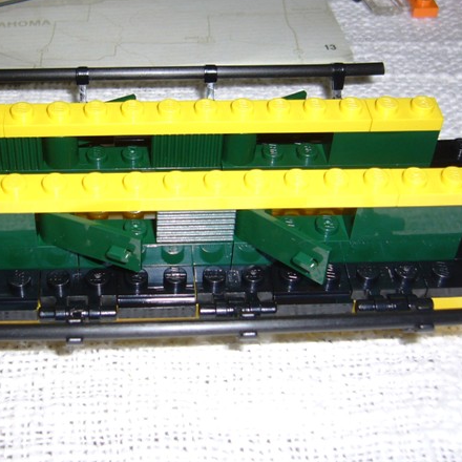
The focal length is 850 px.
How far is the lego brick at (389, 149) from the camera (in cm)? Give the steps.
Edges: (328, 150), (435, 148)
Physical size ~ 2.4 cm
Apparent size = sqrt((435 - 328)**2 + (150 - 148)**2) = 107 px
Depth = focal length * physical size / apparent size = 850 * 2.4 / 107 = 19.1 cm
